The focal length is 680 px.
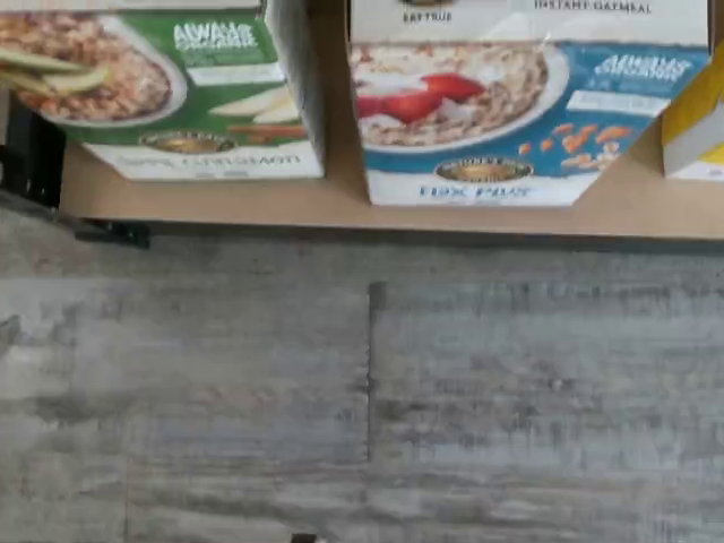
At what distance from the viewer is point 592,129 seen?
300 millimetres

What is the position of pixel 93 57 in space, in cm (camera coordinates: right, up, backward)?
(-10.8, 8.8, -26.6)

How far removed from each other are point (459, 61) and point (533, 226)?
0.211 m

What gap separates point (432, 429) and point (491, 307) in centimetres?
10.0

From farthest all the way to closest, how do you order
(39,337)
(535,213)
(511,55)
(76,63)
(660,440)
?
1. (39,337)
2. (660,440)
3. (535,213)
4. (76,63)
5. (511,55)

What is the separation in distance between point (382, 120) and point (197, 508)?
347 mm

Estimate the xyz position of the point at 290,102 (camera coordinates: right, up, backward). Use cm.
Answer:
(-3.7, 8.3, -31.3)

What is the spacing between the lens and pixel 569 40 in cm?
23.3

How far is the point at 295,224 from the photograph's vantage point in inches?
17.40

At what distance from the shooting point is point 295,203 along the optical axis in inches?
17.40

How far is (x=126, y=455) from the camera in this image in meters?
0.515

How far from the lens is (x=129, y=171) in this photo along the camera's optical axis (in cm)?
41.8

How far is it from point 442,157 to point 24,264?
36.5 cm

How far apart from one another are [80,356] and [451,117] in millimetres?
368

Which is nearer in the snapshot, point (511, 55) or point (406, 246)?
point (511, 55)

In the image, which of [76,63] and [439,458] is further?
[439,458]

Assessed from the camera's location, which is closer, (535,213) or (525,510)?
(535,213)

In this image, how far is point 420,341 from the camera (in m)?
0.508

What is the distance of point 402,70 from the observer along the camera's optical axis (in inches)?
9.80

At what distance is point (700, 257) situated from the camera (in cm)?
50.2

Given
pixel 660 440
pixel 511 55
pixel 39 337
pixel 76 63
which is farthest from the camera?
pixel 39 337

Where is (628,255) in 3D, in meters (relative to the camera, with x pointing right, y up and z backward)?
(0.190, 0.021, -0.506)

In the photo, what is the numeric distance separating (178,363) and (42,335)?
108 mm
